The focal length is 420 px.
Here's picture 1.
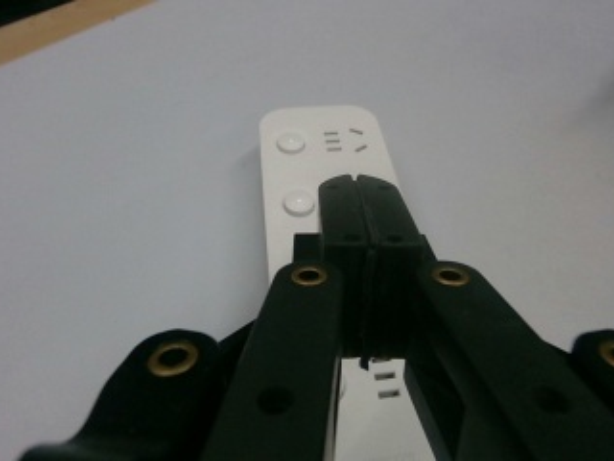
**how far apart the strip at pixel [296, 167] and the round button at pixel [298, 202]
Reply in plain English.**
Around 2.5 centimeters.

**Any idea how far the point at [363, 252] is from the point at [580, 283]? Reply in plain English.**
I'd say 18.1 centimeters.

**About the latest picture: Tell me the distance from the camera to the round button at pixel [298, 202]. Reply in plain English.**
Roughly 19.9 centimeters from the viewpoint.

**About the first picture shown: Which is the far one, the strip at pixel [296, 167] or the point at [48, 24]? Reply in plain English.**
The more distant is the point at [48, 24].

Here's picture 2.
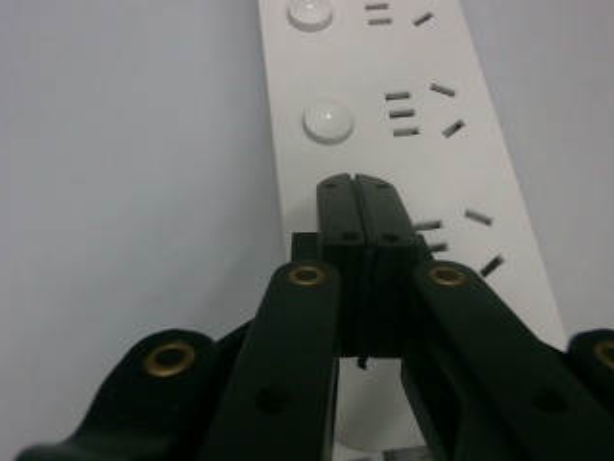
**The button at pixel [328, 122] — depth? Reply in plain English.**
Depth: 12.4 centimeters.

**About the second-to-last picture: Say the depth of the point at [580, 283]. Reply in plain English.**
Close to 20.8 centimeters.

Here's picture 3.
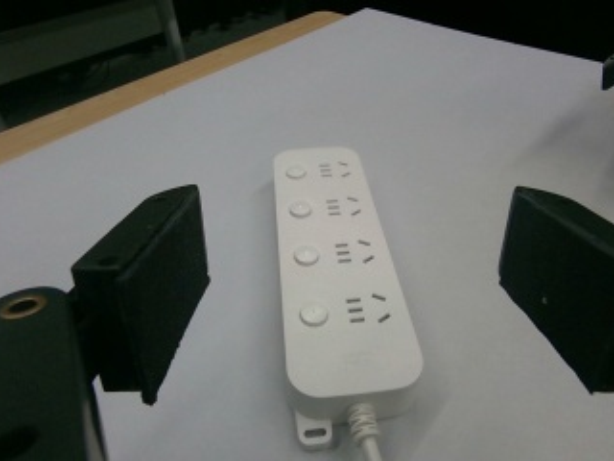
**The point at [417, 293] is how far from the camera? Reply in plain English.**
I'd estimate 27.0 centimeters.

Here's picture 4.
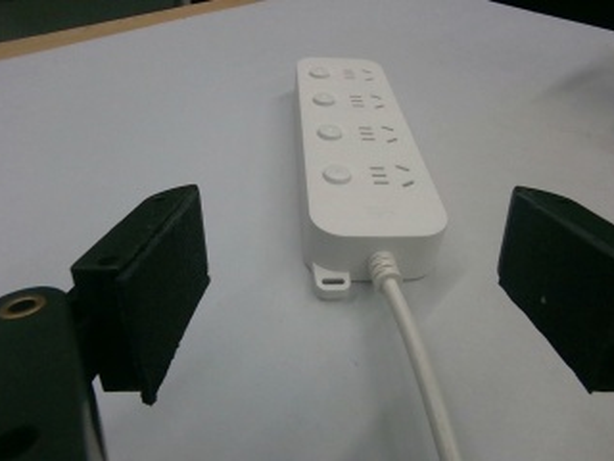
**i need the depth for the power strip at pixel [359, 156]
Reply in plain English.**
23.4 centimeters, roughly.

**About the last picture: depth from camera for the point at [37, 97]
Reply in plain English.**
34.1 centimeters, roughly.

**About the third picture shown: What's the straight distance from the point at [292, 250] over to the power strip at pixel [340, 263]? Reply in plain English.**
Close to 3.1 centimeters.

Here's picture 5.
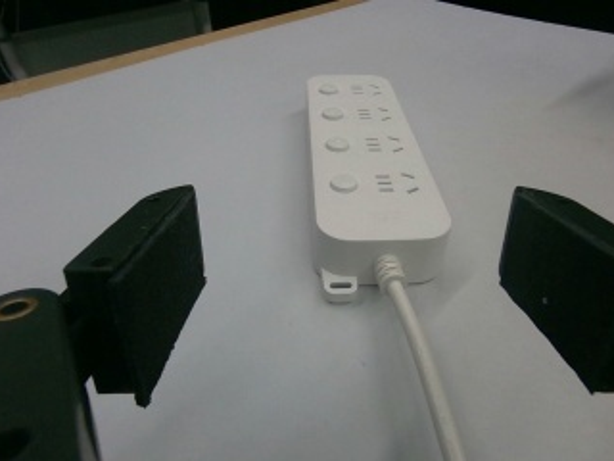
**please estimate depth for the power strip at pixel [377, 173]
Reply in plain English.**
About 23.6 centimeters from the camera.

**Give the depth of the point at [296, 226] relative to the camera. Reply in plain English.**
It's about 25.1 centimeters away.

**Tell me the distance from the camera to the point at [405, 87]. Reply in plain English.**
Depth: 41.5 centimeters.

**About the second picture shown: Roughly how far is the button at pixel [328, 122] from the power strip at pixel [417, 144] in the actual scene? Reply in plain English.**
The distance is about 2.7 centimeters.

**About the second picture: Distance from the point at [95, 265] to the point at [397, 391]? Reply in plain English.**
Estimated: 11.0 centimeters.

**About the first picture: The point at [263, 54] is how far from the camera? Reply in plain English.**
34.7 centimeters.

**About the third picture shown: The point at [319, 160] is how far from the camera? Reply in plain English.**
Maybe 32.8 centimeters.

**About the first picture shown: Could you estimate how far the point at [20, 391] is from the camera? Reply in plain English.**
Maybe 18.0 centimeters.

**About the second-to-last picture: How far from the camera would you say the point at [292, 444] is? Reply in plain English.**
Close to 15.0 centimeters.

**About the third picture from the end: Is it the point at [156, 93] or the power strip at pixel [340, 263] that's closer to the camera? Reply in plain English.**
Going with the power strip at pixel [340, 263].

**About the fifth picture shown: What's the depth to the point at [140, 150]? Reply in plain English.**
It's roughly 32.6 centimeters from the lens.

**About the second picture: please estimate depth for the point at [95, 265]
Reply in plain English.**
Estimated at 14.4 centimeters.

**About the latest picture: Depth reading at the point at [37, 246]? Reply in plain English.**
Looks like 24.3 centimeters.

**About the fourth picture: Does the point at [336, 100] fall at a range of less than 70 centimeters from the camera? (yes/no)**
Yes.

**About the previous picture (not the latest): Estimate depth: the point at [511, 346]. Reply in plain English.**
It's roughly 18.2 centimeters from the lens.

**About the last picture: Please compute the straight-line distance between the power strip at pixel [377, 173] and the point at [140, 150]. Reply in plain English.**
19.2 centimeters

